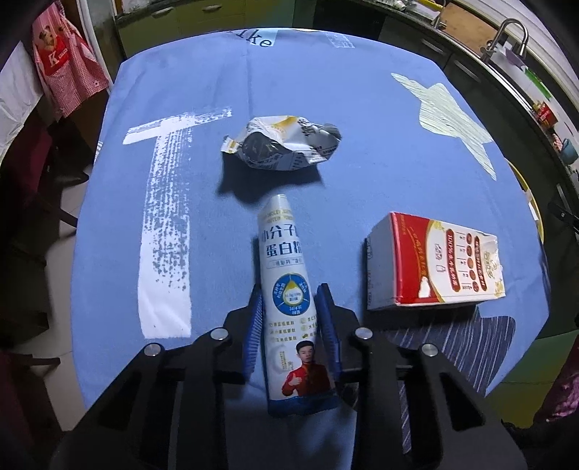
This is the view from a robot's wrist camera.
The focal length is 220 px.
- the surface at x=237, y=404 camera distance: 10.3 cm
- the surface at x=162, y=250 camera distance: 13.3 cm
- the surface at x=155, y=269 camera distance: 12.8 cm
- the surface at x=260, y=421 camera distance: 9.9 cm
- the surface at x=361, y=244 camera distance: 14.6 cm
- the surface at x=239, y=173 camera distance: 15.9 cm
